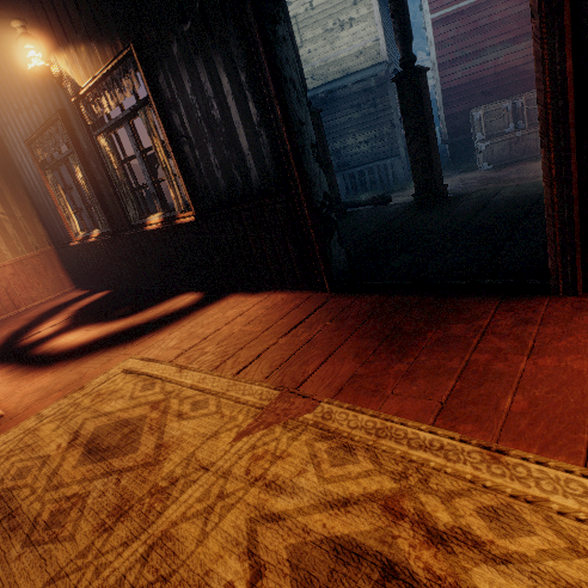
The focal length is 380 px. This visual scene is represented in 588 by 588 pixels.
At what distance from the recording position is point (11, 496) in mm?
1842

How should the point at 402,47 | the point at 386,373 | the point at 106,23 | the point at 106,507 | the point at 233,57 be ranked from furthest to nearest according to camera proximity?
the point at 402,47 → the point at 106,23 → the point at 233,57 → the point at 386,373 → the point at 106,507

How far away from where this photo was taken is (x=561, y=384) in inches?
60.6

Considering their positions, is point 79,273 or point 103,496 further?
point 79,273

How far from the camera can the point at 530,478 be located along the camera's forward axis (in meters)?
1.19

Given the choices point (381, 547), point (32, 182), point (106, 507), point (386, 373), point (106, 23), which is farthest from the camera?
point (32, 182)

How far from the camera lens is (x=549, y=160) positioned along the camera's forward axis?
1.91 m

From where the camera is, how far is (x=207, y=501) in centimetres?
146

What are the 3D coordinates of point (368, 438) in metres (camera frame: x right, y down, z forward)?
(0.30, 0.58, 1.53)

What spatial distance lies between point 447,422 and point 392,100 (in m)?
13.2

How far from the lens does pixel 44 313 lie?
19.3ft

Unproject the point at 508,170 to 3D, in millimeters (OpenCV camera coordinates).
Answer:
(6120, -3526, 10903)

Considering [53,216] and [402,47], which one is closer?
[402,47]

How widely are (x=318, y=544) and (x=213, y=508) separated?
446 mm

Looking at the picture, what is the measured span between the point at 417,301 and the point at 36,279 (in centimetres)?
692

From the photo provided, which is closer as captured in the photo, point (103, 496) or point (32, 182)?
point (103, 496)

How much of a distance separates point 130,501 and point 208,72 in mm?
3063

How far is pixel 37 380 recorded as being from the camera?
10.8ft

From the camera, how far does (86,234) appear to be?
5888 mm

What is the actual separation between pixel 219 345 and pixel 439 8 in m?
14.9

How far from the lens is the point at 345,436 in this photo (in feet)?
5.17

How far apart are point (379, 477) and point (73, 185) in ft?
19.4

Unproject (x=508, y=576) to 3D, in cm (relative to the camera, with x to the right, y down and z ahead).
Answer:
(54, 71, 96)
